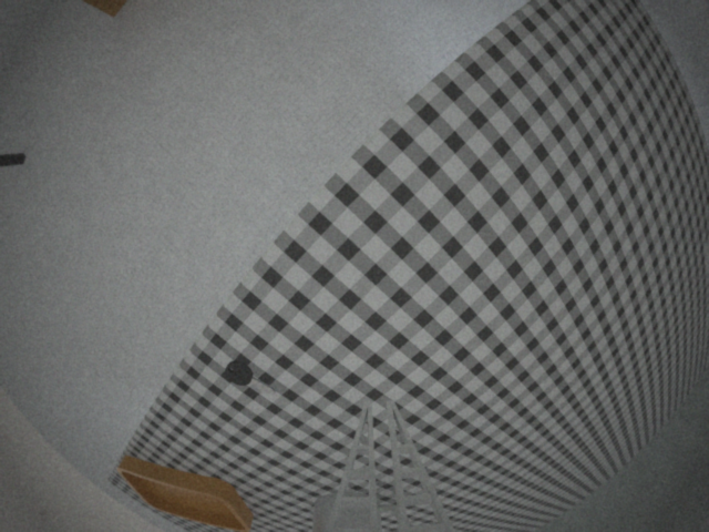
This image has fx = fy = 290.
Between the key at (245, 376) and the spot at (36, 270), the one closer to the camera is the key at (245, 376).
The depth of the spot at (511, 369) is 19 centimetres.
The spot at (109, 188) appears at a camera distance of 98 centimetres.
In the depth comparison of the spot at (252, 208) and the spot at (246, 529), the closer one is the spot at (246, 529).
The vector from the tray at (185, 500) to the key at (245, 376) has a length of 28 centimetres.
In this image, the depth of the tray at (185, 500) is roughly 25 centimetres.
